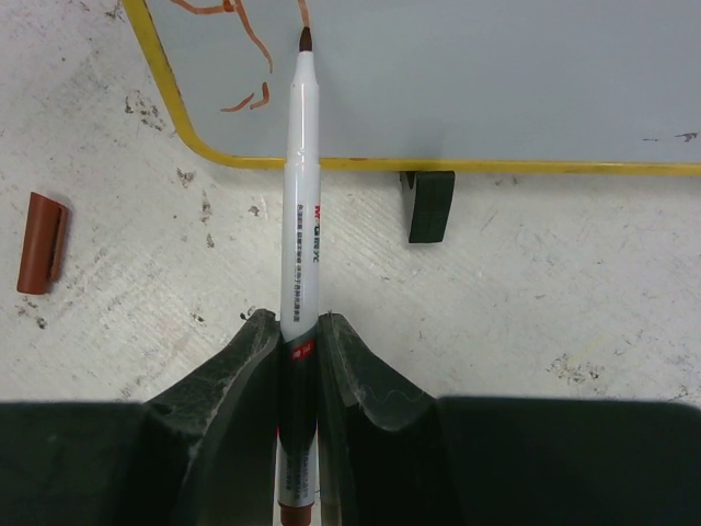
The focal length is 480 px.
The z-distance from the camera to the point at 674,338 is 7.7 inches.
Depth comparison of the point at 571,136 and the point at 393,470: the farther is the point at 571,136.
The point at 286,494 has a depth from the camera of 4.8 inches.
The distance from the camera to the point at 156,186 is 7.7 inches.
In this image, the depth of the point at 526,258 is roughly 7.7 inches.
The actual distance between the point at 526,258 and the point at 393,470 is close to 6.6 inches.
Looking through the camera, the point at 113,26 is about 7.8 inches away.
